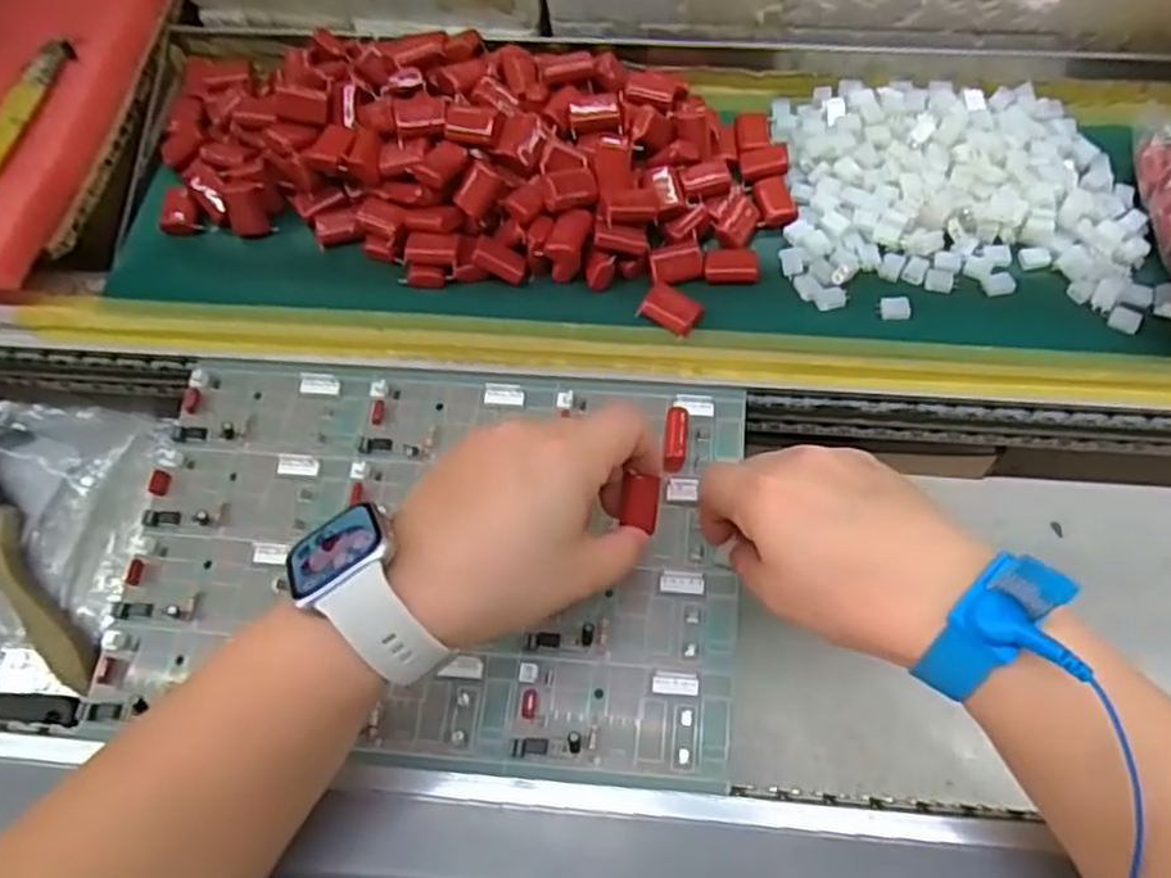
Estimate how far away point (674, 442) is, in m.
0.391
